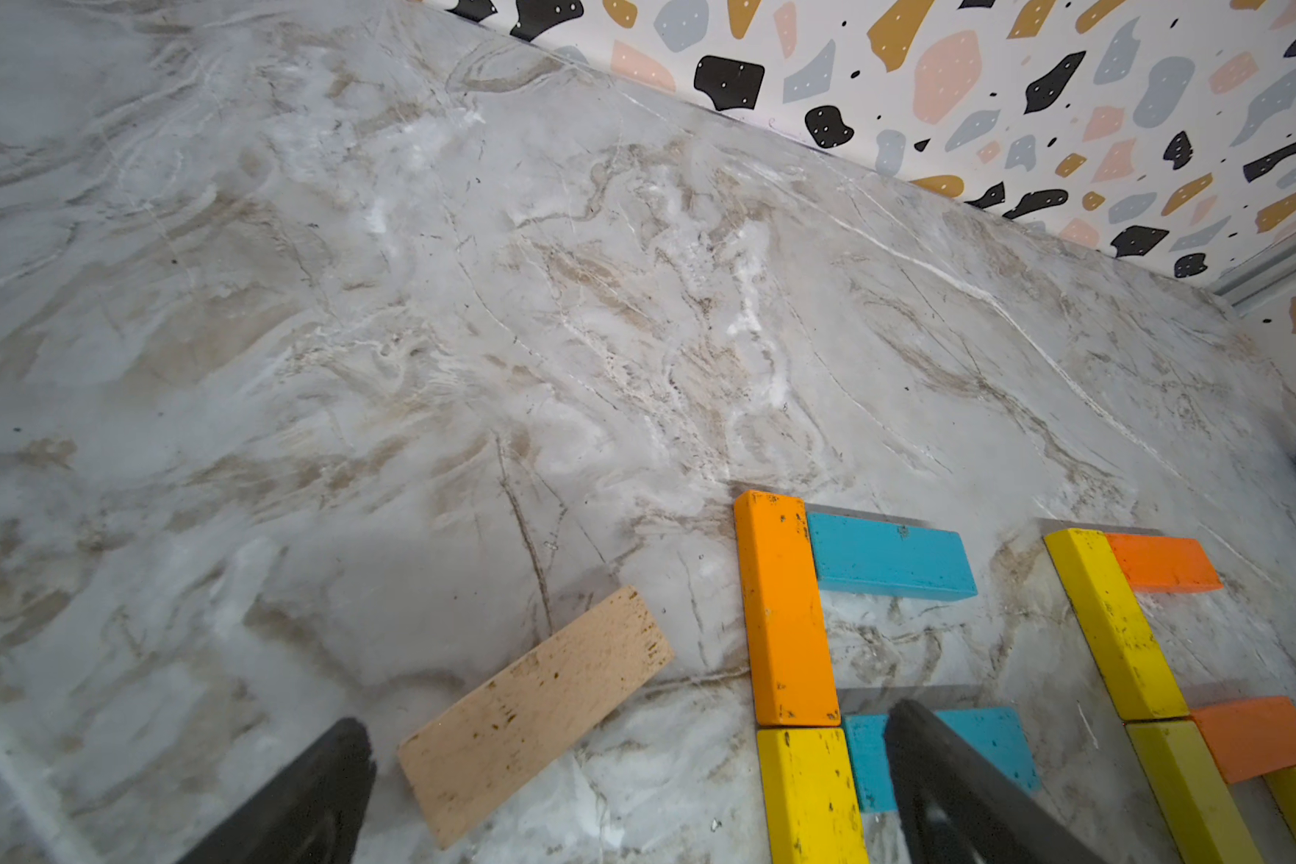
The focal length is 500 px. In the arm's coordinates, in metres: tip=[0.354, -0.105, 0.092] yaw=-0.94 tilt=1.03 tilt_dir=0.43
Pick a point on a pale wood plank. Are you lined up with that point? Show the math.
Pale wood plank: pixel (534, 713)
Going straight down, the gripper lands at: (540, 749)
Gap right in the image ≈ -0.003 m
Gap up in the image ≈ 0.010 m
Image right, in the arm's axes = (cos(yaw), sin(yaw)) = (cos(-0.94), sin(-0.94)) = (0.590, -0.808)
Image up, in the arm's axes = (-sin(yaw), cos(yaw)) = (0.808, 0.590)
Move = gap right × image right + gap up × image up = -0.003 × (0.590, -0.808) + 0.010 × (0.808, 0.590) = (0.006, 0.008) m
Target = tip + move = (0.354, -0.105) + (0.006, 0.008) = (0.360, -0.097) m
Distance to move = √(0.006² + 0.008²) = 0.010 m
Lined up (within 0.02 m)? 0.010 < 0.02, so yes
